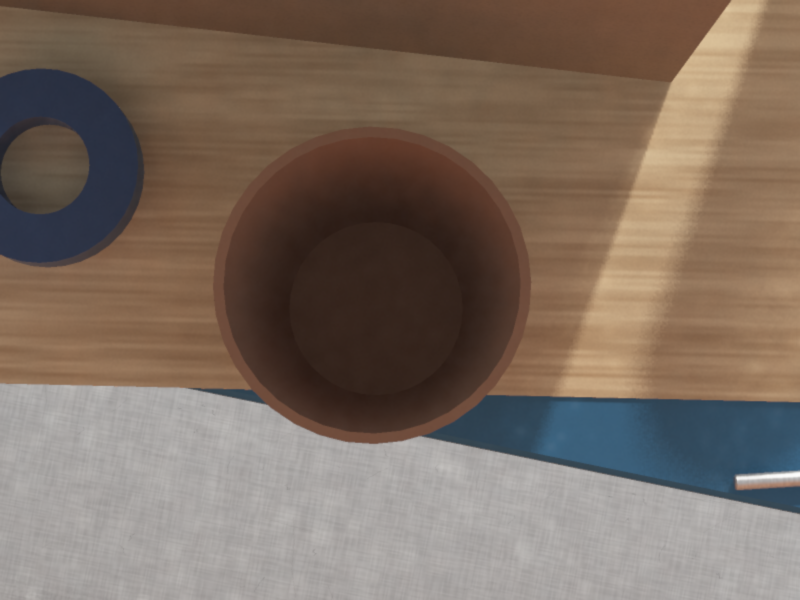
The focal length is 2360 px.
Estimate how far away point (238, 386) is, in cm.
78.5
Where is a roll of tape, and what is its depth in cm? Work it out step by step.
Location: (105, 177)
Edge pixels: (72, 74), (72, 263)
Apparent span = 263 - 74 = 189 px
Real span ~ 6.2 cm
Depth = focal length * real span / apparent span = 2360 * 6.2 / 189 = 77.4 cm
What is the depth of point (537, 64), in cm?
78.6
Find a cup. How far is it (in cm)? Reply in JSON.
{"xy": [372, 285], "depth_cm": 78.3}
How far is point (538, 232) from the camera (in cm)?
78.8
